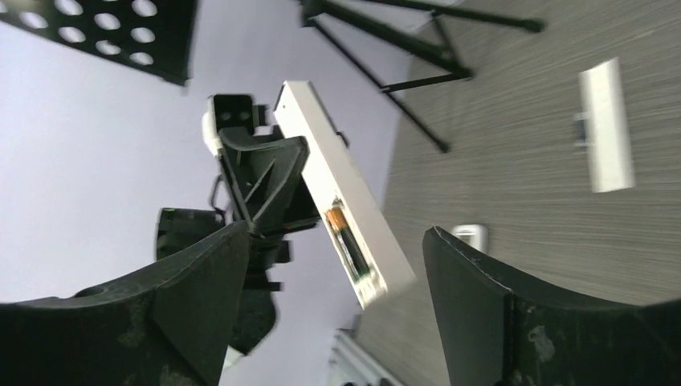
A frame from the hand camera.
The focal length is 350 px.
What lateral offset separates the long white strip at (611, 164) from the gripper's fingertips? right: 28.1 centimeters
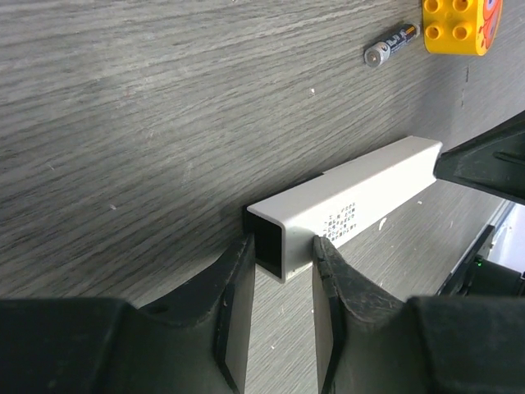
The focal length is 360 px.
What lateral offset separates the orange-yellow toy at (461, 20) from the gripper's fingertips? right: 10.2 centimeters
